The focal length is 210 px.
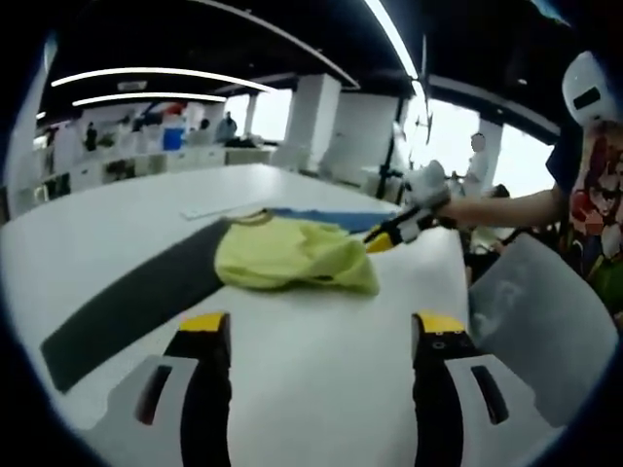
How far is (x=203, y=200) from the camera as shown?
525 millimetres

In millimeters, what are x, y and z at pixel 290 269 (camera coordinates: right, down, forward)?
(-38, 54, 272)

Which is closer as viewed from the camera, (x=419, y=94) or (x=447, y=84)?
(x=447, y=84)

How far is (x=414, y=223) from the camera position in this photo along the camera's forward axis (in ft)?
1.079

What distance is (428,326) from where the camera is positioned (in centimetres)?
9.0

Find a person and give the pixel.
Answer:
(594, 194)

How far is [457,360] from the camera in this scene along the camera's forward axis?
5.9cm

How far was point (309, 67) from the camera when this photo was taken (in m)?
3.605

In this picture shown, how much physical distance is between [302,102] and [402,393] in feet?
16.596

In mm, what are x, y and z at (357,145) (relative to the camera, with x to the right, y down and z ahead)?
(932, -2005, 4680)

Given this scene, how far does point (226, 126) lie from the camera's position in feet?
13.599

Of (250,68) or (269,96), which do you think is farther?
(269,96)

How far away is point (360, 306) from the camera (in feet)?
0.883

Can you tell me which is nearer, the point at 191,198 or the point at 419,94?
the point at 191,198

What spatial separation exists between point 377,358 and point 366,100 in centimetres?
534.9

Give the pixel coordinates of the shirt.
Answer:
(292,255)

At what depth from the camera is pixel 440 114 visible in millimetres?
3434

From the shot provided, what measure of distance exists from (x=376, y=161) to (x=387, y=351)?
4863 millimetres

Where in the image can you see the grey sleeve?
[135, 298]

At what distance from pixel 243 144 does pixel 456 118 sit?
424.8 centimetres
